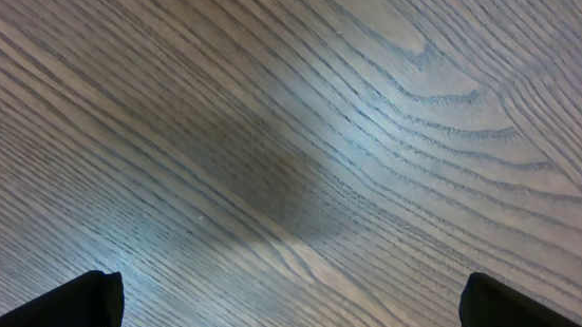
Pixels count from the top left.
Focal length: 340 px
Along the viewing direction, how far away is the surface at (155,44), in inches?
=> 6.5 in.
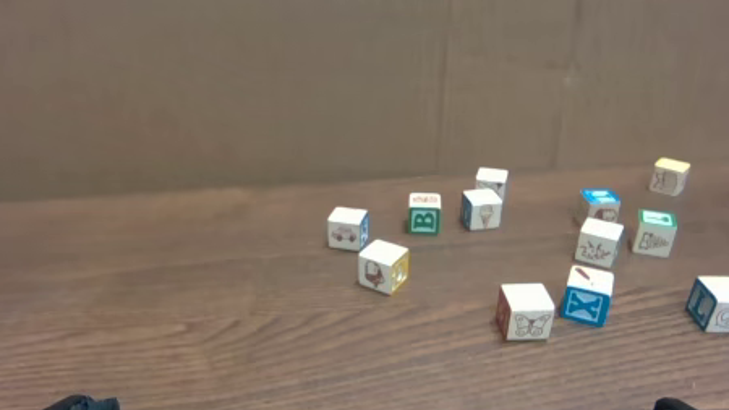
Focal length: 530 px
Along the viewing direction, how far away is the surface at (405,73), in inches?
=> 22.9 in.
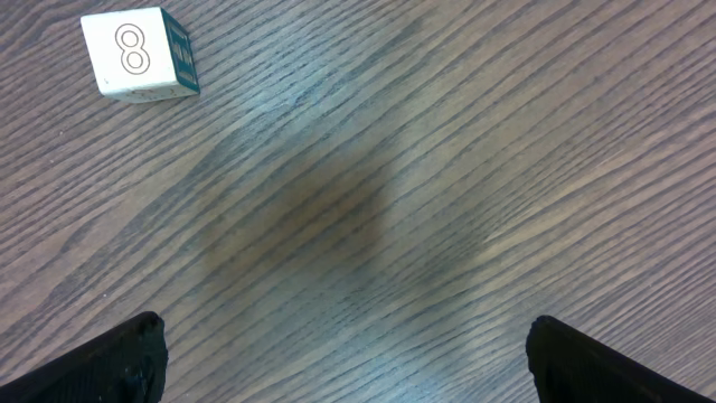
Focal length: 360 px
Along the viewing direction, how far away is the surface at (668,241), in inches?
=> 8.4 in.
